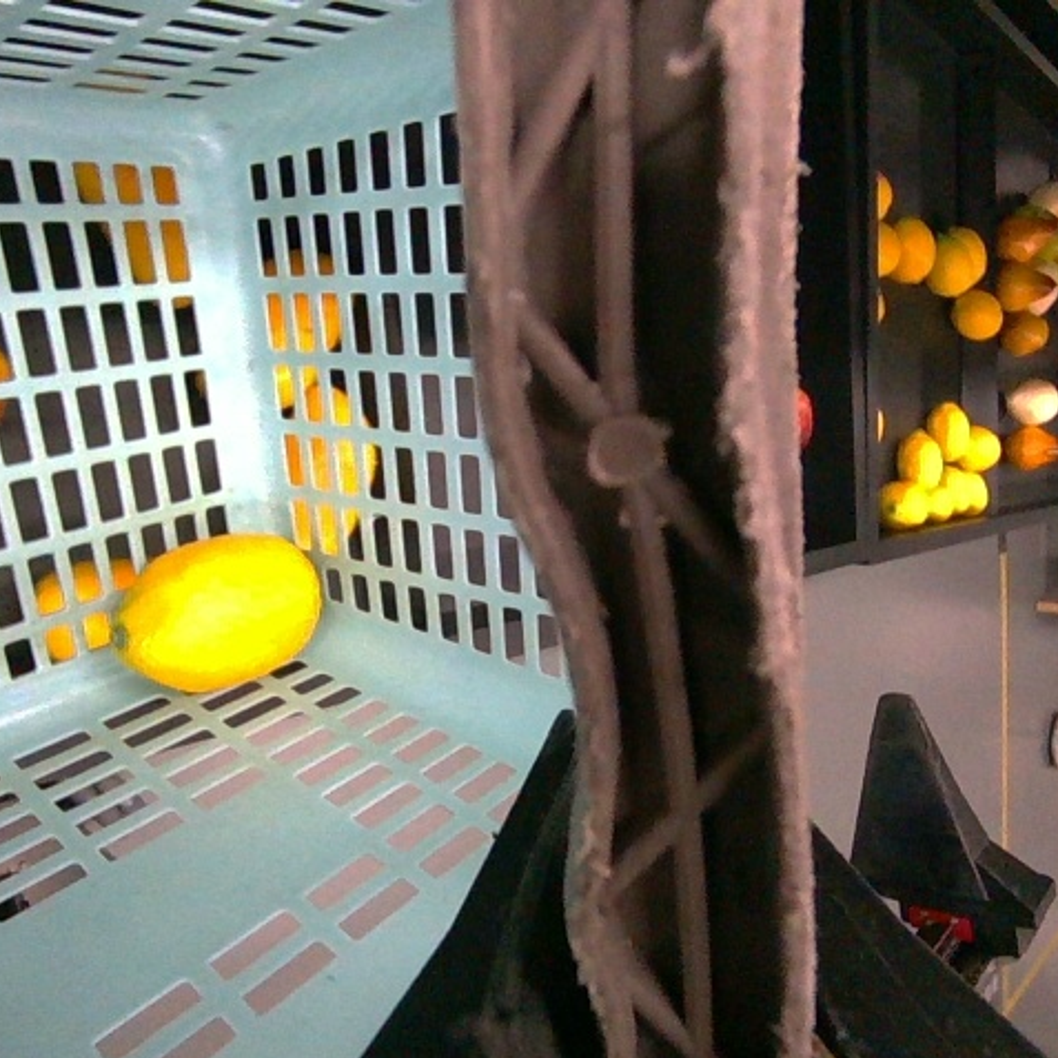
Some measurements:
Q: Looking at the picture, what's the actual width of the small bright yellow oval lemon at (220, 611)?
A: 7.3 centimeters.
